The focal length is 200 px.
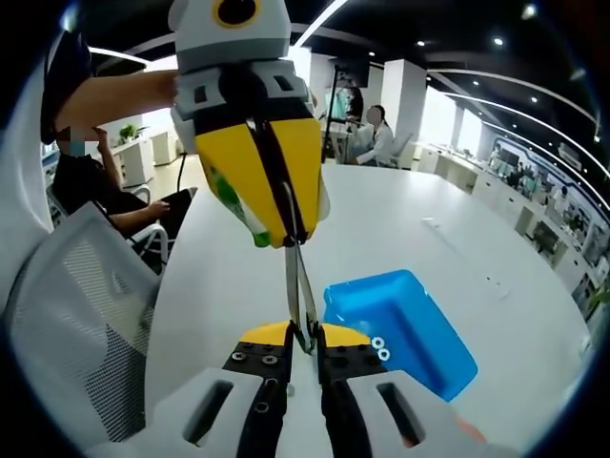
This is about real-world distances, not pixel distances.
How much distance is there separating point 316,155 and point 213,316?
22.4 cm

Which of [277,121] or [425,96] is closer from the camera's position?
[277,121]

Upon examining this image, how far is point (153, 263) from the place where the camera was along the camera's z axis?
0.63m

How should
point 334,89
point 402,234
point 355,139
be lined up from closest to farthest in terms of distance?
point 402,234, point 334,89, point 355,139

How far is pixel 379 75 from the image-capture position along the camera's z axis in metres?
3.25

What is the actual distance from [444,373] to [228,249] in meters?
0.36

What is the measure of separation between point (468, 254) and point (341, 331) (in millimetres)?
452

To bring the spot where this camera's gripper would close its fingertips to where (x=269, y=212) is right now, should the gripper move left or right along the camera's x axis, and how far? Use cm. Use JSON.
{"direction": "left", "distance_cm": 1.7}

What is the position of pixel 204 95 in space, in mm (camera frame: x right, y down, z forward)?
(-53, -71, 77)

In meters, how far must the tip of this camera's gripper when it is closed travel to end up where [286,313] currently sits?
0.12

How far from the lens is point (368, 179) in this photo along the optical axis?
687mm

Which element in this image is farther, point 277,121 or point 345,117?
point 345,117

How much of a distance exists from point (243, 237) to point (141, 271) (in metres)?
0.19

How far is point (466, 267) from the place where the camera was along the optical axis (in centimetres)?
32.3

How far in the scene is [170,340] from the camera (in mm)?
172

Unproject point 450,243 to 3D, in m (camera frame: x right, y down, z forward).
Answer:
(0.341, 0.025, 0.390)

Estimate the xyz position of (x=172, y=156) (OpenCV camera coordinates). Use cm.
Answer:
(-277.3, -160.3, 330.6)

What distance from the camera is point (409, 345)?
19.5 centimetres

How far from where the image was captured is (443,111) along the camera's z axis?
3469 mm

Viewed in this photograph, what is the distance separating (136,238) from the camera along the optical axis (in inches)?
20.01

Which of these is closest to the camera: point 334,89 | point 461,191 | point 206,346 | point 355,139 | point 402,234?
point 206,346

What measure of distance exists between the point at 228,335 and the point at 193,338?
43mm

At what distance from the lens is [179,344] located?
171 millimetres

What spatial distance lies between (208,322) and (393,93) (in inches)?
178.52

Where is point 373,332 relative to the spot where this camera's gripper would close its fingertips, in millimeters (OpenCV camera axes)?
(77, 58, 88)

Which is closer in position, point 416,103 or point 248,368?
point 248,368

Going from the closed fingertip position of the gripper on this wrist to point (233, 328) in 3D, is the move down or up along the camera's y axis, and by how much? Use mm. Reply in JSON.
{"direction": "down", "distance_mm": 49}
